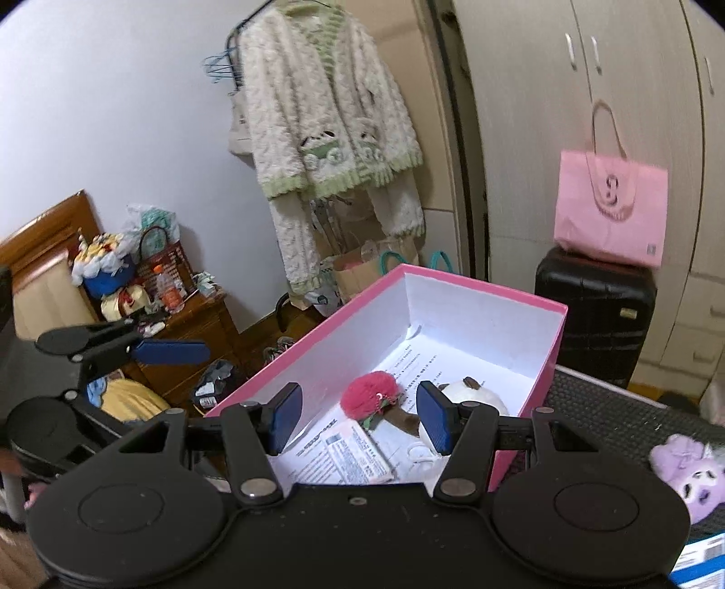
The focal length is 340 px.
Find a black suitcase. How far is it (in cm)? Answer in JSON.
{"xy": [610, 299], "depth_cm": 66.3}
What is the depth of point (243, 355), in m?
1.207
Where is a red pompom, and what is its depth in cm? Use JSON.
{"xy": [363, 397], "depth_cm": 33.1}
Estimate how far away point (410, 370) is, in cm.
40.3
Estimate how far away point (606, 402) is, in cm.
29.1
